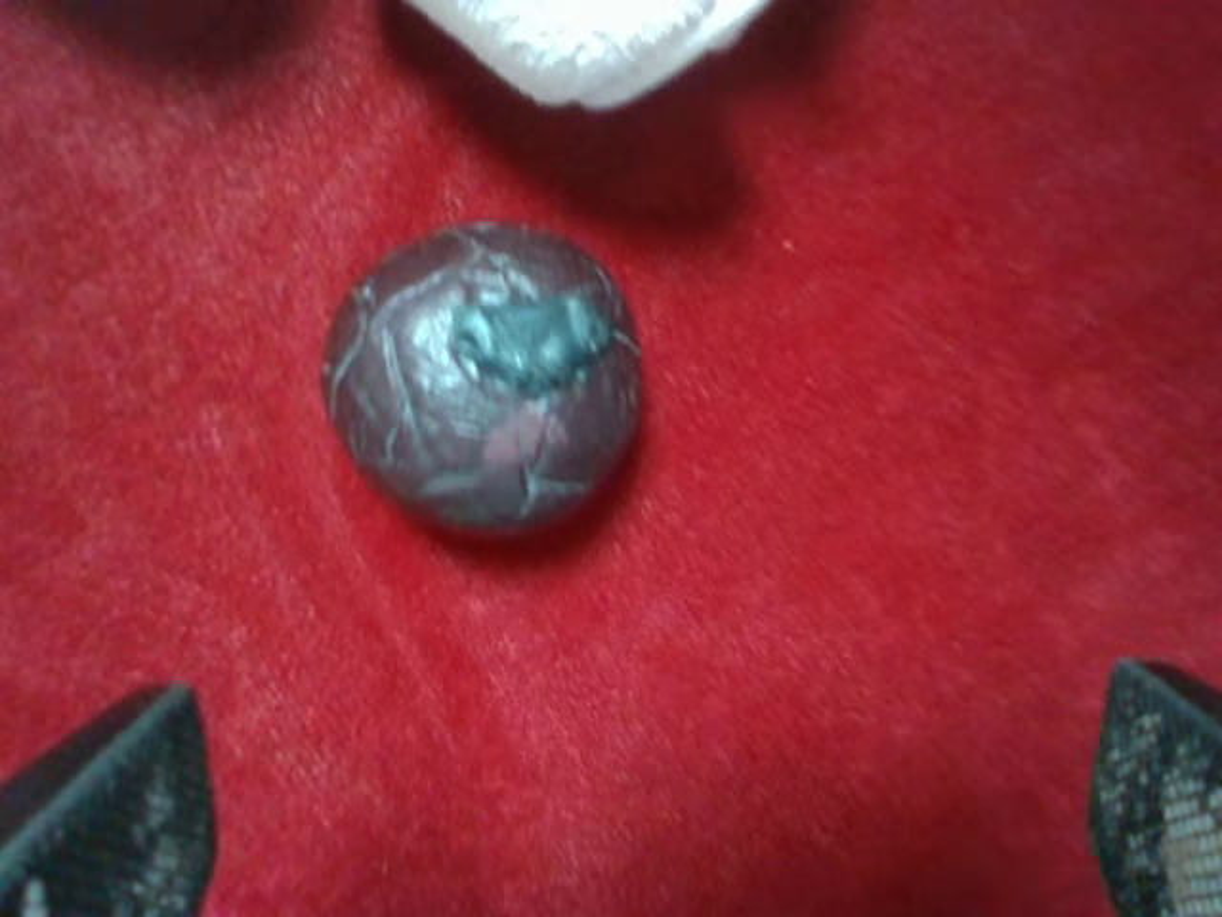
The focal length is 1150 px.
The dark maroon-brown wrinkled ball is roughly 5.8 cm across.
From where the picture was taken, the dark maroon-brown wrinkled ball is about 19.8 cm away.
